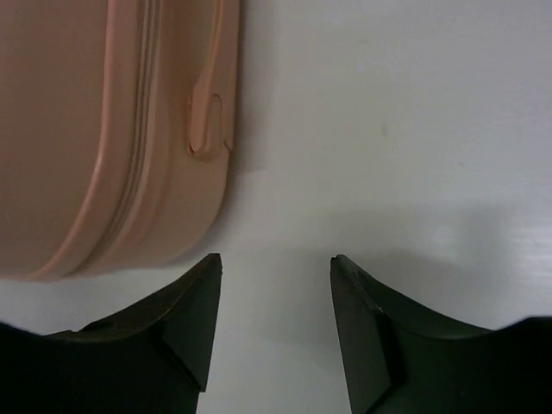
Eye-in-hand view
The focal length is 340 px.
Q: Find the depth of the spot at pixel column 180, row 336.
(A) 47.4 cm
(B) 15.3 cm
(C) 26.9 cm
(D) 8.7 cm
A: (D) 8.7 cm
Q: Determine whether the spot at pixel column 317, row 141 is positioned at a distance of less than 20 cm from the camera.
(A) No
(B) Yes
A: (A) No
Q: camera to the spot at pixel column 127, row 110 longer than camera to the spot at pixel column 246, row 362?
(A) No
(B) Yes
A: (A) No
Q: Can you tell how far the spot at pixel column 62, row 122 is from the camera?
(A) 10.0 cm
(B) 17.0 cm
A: (B) 17.0 cm
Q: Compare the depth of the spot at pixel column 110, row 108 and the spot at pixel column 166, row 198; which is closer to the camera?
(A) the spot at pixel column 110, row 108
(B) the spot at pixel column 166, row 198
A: (A) the spot at pixel column 110, row 108
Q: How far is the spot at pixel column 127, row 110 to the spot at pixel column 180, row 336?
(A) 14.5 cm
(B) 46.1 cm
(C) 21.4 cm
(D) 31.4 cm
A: (A) 14.5 cm
